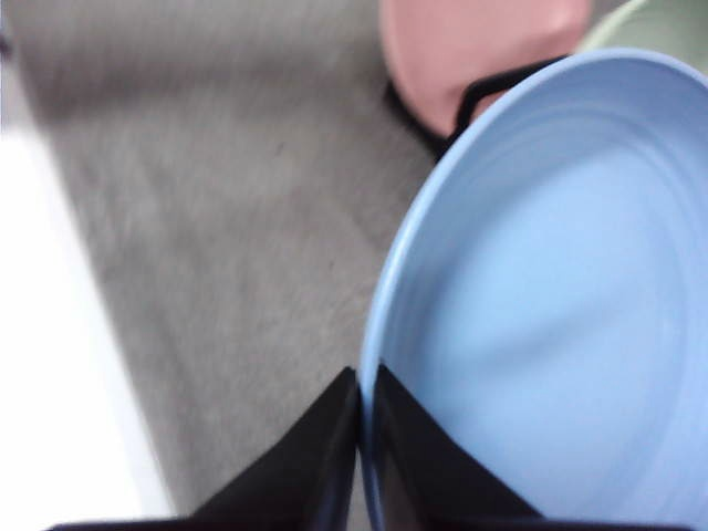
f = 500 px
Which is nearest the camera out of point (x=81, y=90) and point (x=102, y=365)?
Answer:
Point (x=102, y=365)
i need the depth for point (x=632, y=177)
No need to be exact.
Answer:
About 0.17m
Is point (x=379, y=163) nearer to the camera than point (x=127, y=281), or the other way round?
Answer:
Point (x=127, y=281)
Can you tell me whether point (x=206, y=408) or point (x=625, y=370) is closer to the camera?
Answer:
Point (x=625, y=370)
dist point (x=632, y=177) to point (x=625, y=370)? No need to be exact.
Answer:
About 0.07m
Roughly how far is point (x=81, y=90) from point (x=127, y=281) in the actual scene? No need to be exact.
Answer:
About 0.18m
